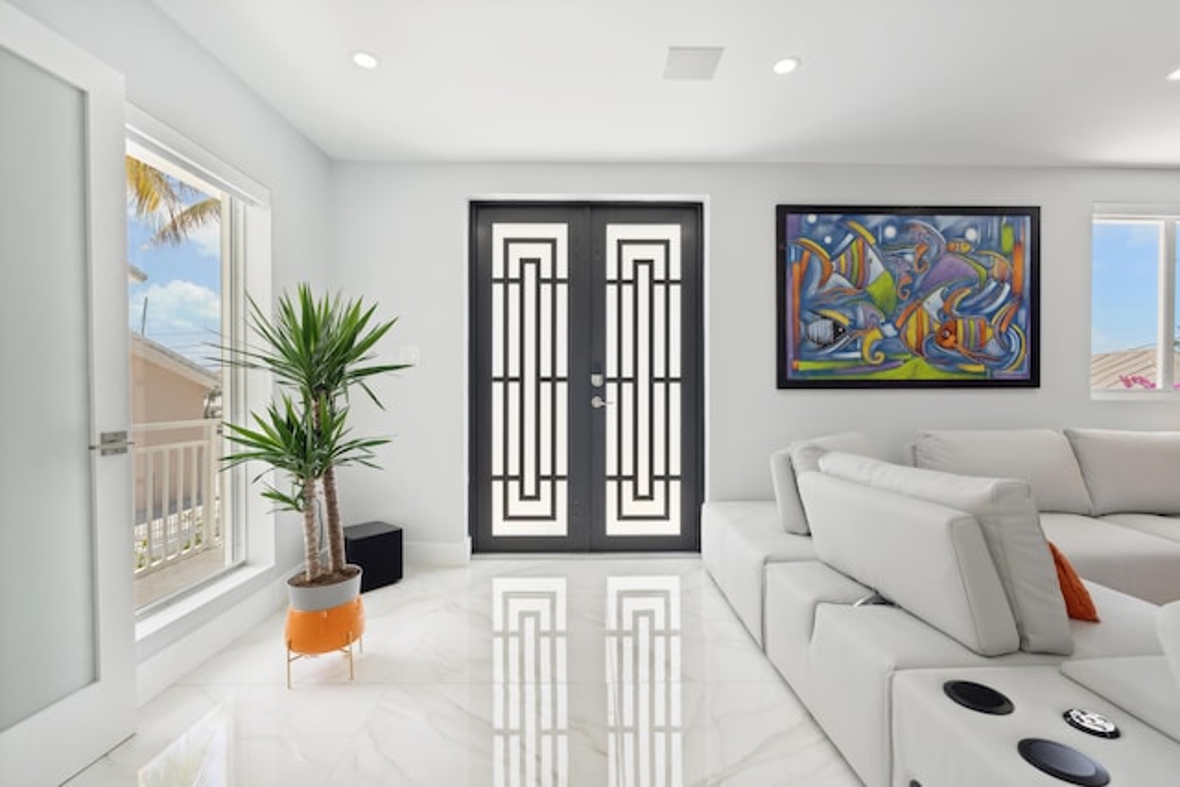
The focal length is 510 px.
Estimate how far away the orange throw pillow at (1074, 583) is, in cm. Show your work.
Edge pixels: (1053, 542), (1080, 621)
Physical span ~ 25.8 cm
Span in pixels = sqrt((1080 - 1053)**2 + (621 - 542)**2) = 83 px
Depth = focal length * physical span / span in pixels = 510 * 25.8 / 83 = 158.5 cm
